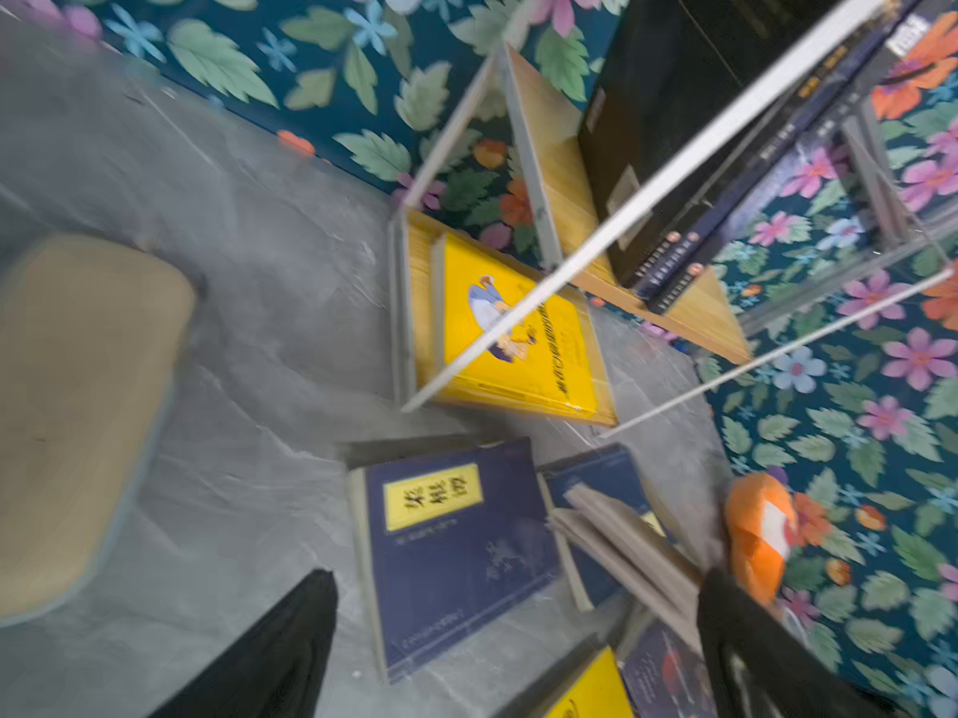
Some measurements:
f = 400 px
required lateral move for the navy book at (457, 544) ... left
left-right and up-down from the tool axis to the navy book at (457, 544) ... left: 4.7 centimeters, down: 17.9 centimeters
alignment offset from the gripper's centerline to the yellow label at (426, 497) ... left: 7.0 centimeters, down: 14.0 centimeters
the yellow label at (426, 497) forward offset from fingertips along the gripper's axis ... 17.6 centimeters
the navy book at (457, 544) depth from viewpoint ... 32.3 centimeters
